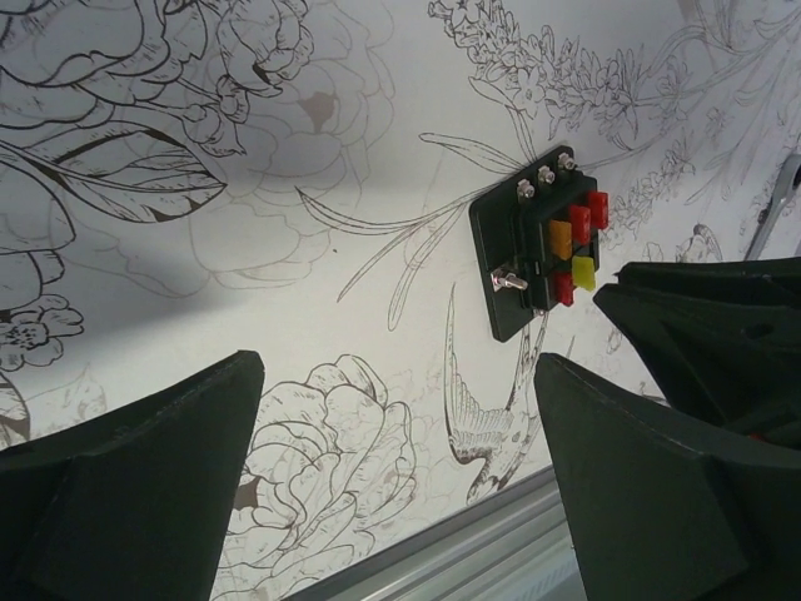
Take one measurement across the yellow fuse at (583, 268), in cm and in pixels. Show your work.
True size ≈ 1.6 cm
Opposite edges: (583, 257), (583, 288)
Size in pixels = 288 − 257 = 31 px
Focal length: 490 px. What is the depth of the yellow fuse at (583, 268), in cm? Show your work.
Distance = focal length × true size ÷ size in pixels = 490 × 1.6 ÷ 31 = 25.3 cm
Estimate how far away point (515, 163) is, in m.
0.231
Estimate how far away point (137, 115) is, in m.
0.133
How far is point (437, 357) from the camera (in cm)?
24.6
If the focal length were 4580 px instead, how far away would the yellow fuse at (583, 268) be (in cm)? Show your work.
Distance = focal length × true size ÷ size in pixels = 4580 × 1.6 ÷ 31 = 236.4 cm
